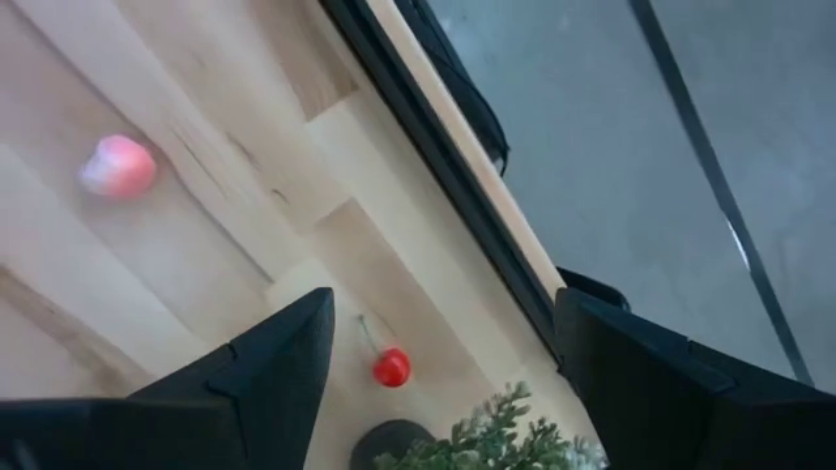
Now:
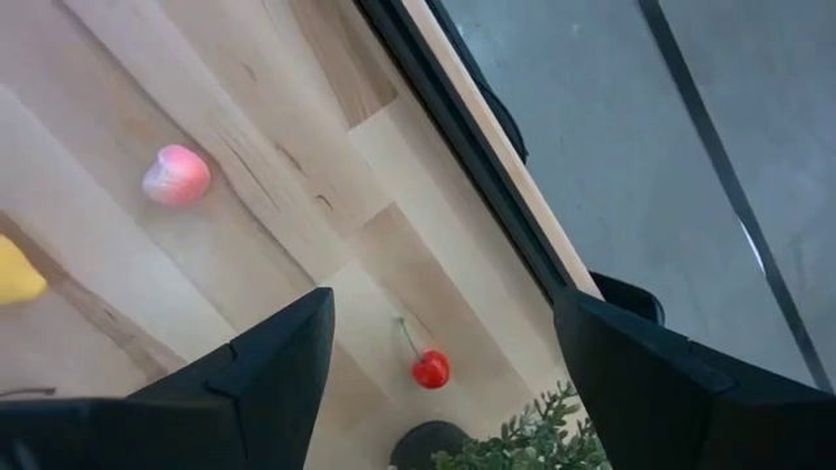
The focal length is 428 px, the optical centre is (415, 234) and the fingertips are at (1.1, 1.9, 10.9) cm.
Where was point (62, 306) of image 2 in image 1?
out of view
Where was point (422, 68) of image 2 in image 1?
[382, 62]
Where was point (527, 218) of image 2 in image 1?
[489, 213]
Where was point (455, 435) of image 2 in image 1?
[416, 434]
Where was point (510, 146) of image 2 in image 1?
[474, 141]
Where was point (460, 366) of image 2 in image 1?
[420, 364]
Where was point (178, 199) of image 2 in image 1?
[121, 191]
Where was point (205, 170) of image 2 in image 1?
[151, 161]
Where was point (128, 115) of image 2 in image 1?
[68, 104]
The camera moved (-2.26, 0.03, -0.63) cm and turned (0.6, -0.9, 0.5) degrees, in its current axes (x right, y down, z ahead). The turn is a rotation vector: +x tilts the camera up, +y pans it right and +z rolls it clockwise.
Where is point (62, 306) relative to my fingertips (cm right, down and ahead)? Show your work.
In image 1: out of view, so can't triangulate
Depth ≈ 23.8 cm
Right of the camera ≈ -20.0 cm
Down from the camera ≈ 4.1 cm
From the fingertips = (right, down, depth) - fingertips = (-20.0, 4.1, 23.8) - (1.1, 1.9, 10.9) = (-21.1, 2.2, 12.9) cm
Between the fingers? no
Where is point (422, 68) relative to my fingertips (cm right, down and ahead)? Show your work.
In image 1: (382, 62)
Lens distortion: small
With the camera's turn undone = (382, 62) rotated by (-0.6, 0.9, -0.5) degrees = (387, 68)
Parallax in x = 387 - 422 = -35 px
Pixels from centre = 387 - 415 = -28 px
Depth = (focal length · move right - pixels from centre · move ahead) / parallax = (428 · (-2.26) - (-28) · (-0.63)) / (-35) = (-967.28 - 17.64) / (-35) = -984.92 / (-35) = 28.1 cm
Right of the camera = (x - centre x) · depth / focal length = (422 - 415) · 28.1 / 428 = 0.5 cm
Down from the camera = (y - centre y) · depth / focal length = (68 - 234) · 28.1 / 428 = -10.9 cm
From the fingertips = (right, down, depth) - fingertips = (0.5, -10.9, 28.1) - (1.1, 1.9, 10.9) = (-0.6, -12.8, 17.2) cm
Between the fingers? no
